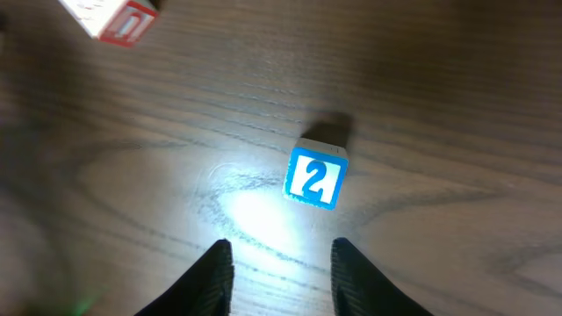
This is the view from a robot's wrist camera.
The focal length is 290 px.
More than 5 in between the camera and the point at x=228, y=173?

Yes.

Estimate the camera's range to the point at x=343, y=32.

0.160 m.

